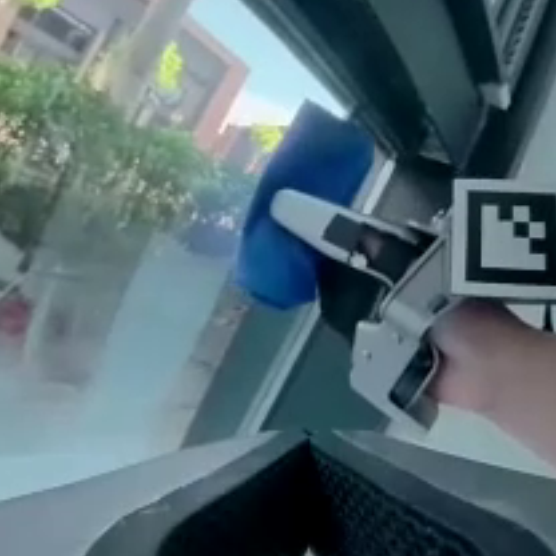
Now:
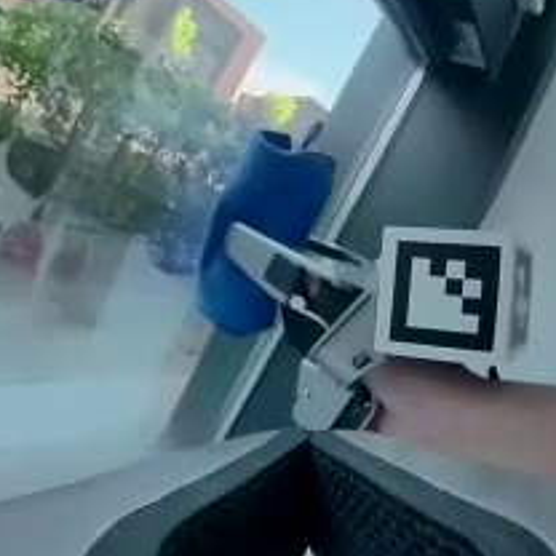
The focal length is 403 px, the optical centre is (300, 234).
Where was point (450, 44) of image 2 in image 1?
[417, 139]
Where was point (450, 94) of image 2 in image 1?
[420, 187]
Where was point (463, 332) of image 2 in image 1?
moved
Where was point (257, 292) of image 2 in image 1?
moved
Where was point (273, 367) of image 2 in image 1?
hidden
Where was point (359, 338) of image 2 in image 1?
moved
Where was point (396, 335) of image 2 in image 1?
moved
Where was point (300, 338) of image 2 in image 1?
moved
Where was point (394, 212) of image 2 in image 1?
hidden
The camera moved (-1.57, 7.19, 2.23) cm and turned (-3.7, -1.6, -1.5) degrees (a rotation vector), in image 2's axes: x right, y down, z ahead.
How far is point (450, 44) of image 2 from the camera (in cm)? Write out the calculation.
In image 1: (417, 139)
Lens distortion: too large to triangulate
Depth ≈ 38.5 cm
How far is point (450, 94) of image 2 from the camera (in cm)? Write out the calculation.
In image 1: (420, 187)
Lens distortion: too large to triangulate
Depth ≈ 40.4 cm
